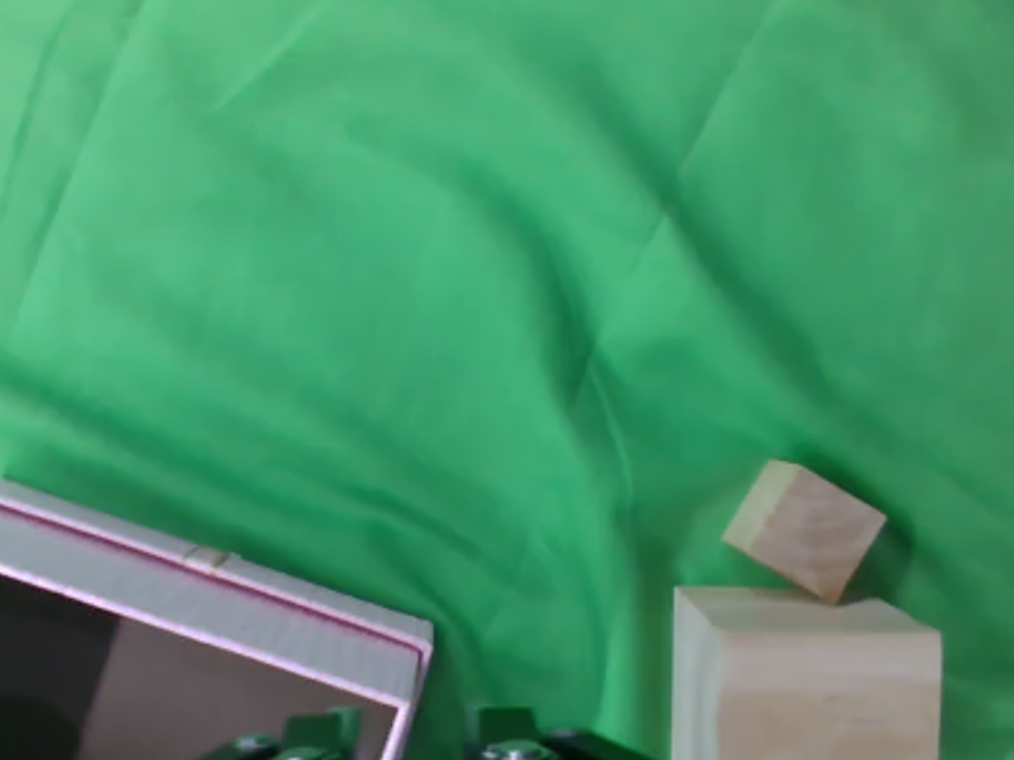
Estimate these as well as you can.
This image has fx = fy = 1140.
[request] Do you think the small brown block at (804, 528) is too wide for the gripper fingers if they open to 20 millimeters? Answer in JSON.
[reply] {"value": true}
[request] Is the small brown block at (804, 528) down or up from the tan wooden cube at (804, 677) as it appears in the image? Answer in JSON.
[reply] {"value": "up"}
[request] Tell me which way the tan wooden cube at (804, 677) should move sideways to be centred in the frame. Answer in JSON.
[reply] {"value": "left"}
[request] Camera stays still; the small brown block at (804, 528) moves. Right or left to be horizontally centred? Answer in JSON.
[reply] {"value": "left"}
